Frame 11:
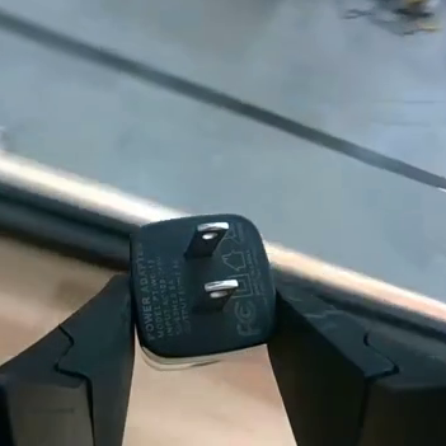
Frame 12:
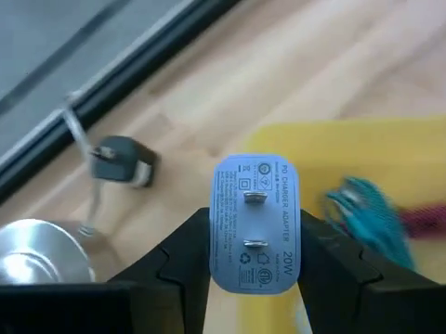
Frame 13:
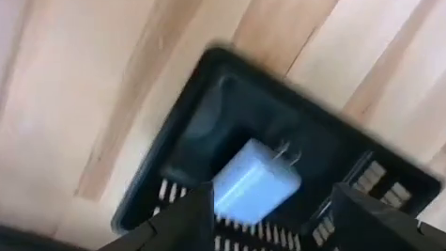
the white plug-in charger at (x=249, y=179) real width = 5.3 centimeters
